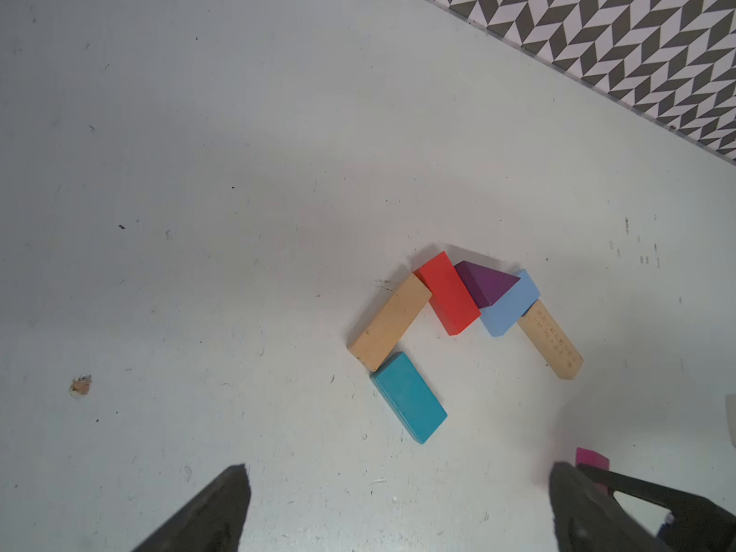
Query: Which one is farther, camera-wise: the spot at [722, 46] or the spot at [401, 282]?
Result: The more distant is the spot at [722, 46].
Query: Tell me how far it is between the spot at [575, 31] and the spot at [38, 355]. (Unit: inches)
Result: That's roughly 21.8 inches.
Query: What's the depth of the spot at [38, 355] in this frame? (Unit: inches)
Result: About 6.8 inches.
